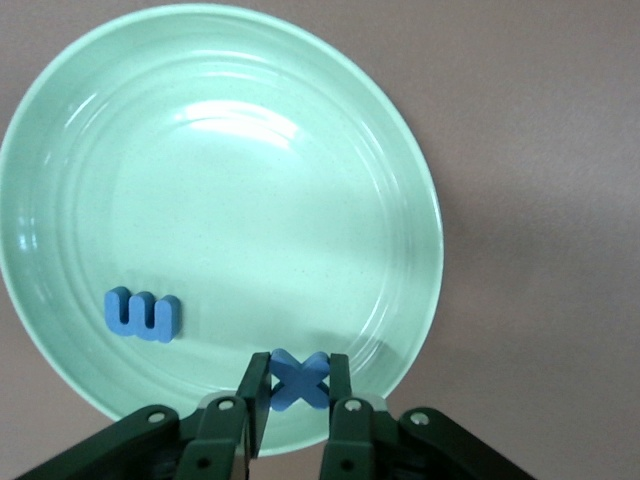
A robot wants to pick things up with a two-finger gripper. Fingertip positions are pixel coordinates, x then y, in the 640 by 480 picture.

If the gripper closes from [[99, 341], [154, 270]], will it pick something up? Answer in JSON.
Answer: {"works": false, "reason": "blocked"}

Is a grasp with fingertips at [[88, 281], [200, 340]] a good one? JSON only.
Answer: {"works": true}

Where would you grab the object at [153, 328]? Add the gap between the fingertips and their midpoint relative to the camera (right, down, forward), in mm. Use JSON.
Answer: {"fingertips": [[142, 353], [143, 272]], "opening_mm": 45, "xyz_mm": [-93, 36, 199]}

